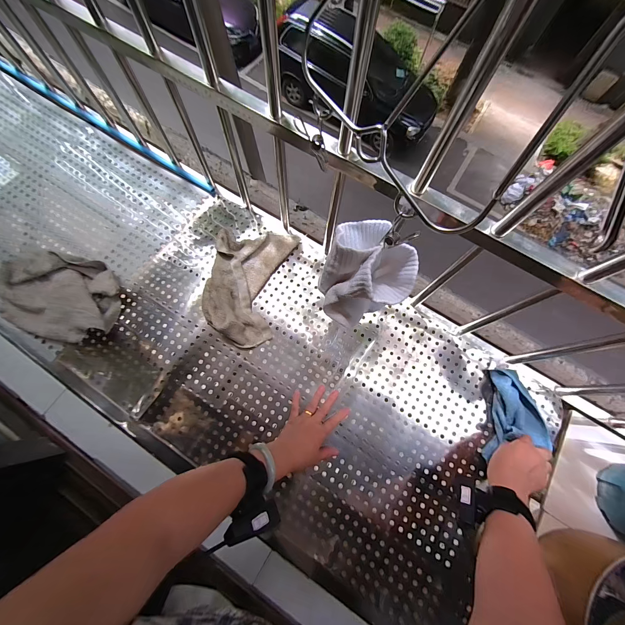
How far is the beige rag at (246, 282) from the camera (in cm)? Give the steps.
Endpoints: (271, 232), (238, 347)
Actual size ~ 26.1 cm
Size in the image = sqrt((271 - 238)**2 + (347 - 232)**2) = 120 px
Focal length ~ 270 px
Distance from the camera = focal length * actual size / size in the image = 270 * 26.1 / 120 = 58.7 cm
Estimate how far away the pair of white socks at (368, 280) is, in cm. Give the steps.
Endpoints: (354, 221), (354, 326)
Actual size ~ 11.7 cm
Size in the image = 326 - 221 = 105 px
Distance from the camera = focal length * actual size / size in the image = 270 * 11.7 / 105 = 30.1 cm
